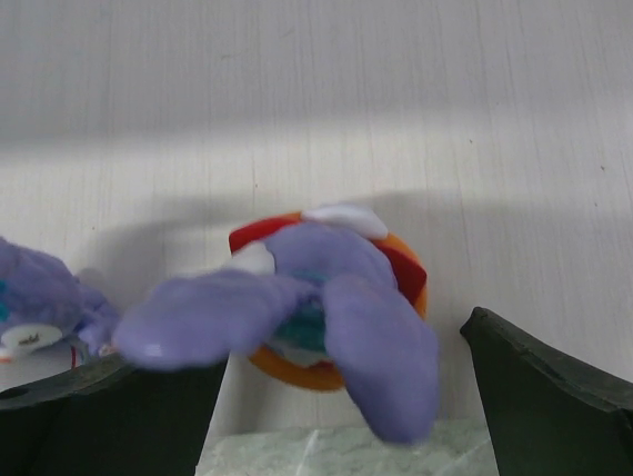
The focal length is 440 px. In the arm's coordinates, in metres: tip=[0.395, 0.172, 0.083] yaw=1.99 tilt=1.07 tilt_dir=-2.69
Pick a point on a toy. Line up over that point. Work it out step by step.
Toy: at (319, 294)
Going straight down, the gripper lands at: (348, 318)
Offset right in the image ≈ 0.001 m
Offset up in the image ≈ 0.001 m
Image right, in the arm's axes = (cos(yaw), sin(yaw)) = (cos(1.99), sin(1.99)) = (-0.407, 0.913)
Image up, in the arm's axes = (-sin(yaw), cos(yaw)) = (-0.913, -0.407)
Move = offset right × image right + offset up × image up = 0.001 × (-0.407, 0.913) + 0.001 × (-0.913, -0.407) = (-0.001, 0.001) m
Goal = tip + move = (0.395, 0.172) + (-0.001, 0.001) = (0.394, 0.173) m
Length of the move = √((-0.001)² + 0.001²) = 0.001 m
Already lined up (within 0.02 m)? 0.001 < 0.02, so yes
